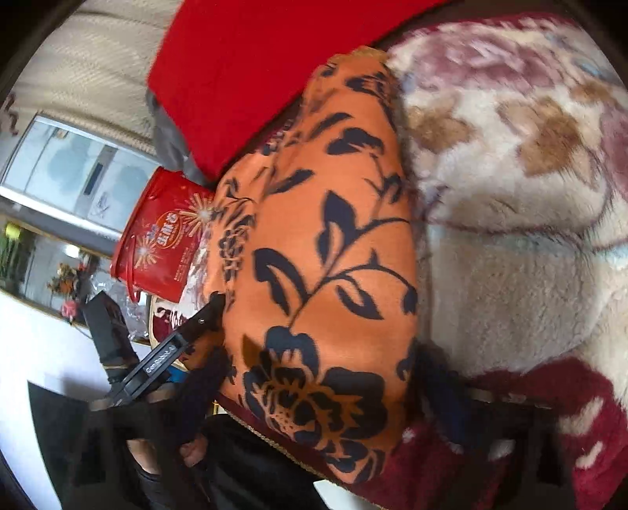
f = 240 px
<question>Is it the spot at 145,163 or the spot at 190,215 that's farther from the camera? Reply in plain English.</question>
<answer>It would be the spot at 145,163.</answer>
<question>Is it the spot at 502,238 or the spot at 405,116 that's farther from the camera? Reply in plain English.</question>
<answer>It would be the spot at 405,116.</answer>
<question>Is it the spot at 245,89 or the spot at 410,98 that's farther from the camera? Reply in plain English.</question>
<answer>It would be the spot at 245,89.</answer>
